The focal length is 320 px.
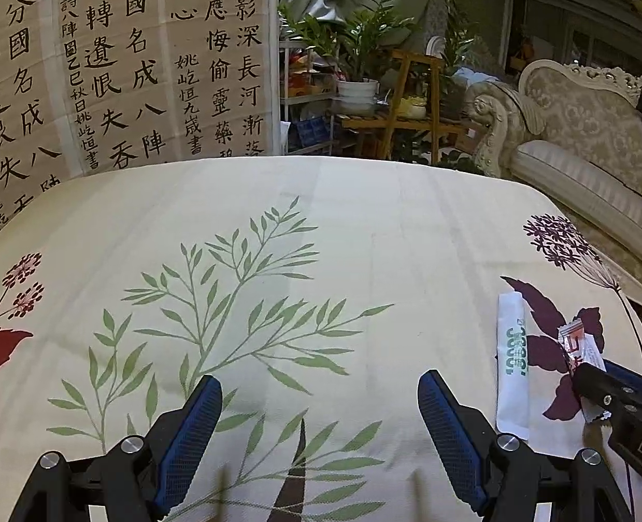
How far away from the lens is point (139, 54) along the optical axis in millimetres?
577

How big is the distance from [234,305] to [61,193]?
0.395m

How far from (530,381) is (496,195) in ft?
0.816

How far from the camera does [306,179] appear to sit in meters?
0.328

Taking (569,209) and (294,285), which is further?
(569,209)

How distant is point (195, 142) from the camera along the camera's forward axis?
83.0 centimetres

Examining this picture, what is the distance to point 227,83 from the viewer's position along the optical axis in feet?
2.607

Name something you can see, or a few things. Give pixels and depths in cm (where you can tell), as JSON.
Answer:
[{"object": "calligraphy screen", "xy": [55, 80]}, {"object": "sachet", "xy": [512, 358], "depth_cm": 15.0}, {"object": "pale sofa", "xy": [599, 182]}]

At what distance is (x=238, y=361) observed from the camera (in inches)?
6.12

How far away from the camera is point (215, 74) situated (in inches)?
29.72

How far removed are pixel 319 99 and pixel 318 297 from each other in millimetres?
1279

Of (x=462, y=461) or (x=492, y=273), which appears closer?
(x=462, y=461)

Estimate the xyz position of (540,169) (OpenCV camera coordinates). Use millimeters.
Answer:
(1008, -457, 1176)

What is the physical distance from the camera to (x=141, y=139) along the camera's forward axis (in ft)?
2.324

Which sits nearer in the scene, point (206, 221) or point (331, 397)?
point (331, 397)

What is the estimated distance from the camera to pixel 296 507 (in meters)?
0.100

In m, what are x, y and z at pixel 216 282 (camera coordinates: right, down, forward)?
(-0.069, 0.013, 0.203)

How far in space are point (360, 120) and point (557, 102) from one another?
145.4 cm
